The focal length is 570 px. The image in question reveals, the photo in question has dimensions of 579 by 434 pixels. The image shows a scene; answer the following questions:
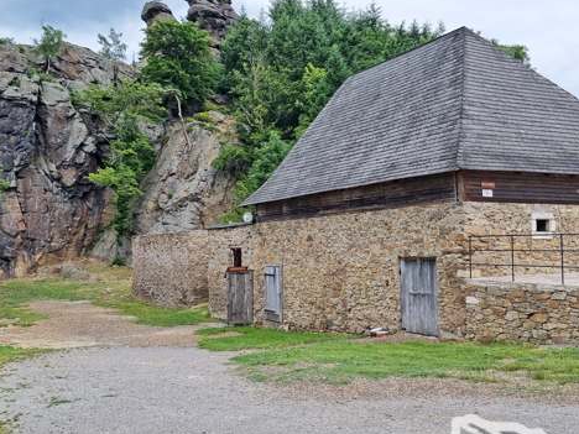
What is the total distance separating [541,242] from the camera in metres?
13.8

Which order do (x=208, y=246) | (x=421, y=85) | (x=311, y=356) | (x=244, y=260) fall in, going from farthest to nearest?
(x=208, y=246), (x=244, y=260), (x=421, y=85), (x=311, y=356)

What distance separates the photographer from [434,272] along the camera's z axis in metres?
13.9

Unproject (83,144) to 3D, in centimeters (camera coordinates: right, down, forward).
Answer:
(-1544, -546, 4360)

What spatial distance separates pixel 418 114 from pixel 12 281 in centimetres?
3319

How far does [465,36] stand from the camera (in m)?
17.4

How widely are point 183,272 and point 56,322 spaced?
6946 mm

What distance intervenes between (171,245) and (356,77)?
40.3ft

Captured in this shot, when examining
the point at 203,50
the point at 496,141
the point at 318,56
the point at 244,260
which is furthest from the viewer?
the point at 203,50

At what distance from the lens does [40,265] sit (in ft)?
137

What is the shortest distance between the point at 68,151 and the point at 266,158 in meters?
18.0

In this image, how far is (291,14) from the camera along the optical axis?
50.1 meters

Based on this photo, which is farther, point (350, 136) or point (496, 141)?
point (350, 136)

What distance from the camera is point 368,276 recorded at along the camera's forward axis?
15852mm

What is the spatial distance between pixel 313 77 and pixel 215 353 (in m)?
24.6

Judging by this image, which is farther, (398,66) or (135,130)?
(135,130)

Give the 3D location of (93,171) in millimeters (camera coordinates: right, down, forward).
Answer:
(-14929, -3475, 44224)

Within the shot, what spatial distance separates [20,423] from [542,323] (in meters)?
9.40

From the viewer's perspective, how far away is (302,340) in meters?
15.7

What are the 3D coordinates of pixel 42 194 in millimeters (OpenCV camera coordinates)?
(-17732, -1587, 41796)

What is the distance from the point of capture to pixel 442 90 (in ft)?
53.1

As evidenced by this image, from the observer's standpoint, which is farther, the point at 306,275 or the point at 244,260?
the point at 244,260

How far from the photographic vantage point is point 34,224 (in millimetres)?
41355
